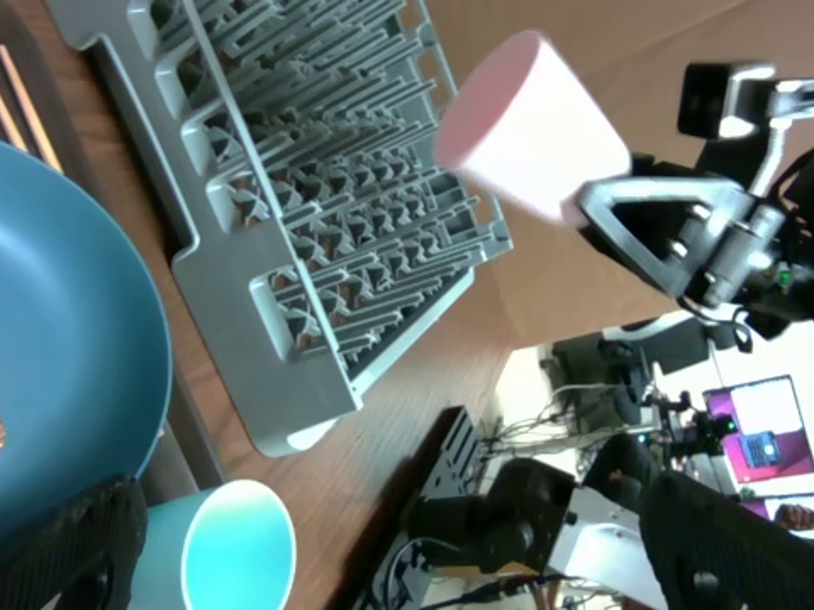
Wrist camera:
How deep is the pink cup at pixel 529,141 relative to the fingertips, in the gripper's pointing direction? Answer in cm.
About 18.1cm.

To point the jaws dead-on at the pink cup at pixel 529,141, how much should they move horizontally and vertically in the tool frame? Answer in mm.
Shift 60mm right and 30mm up.

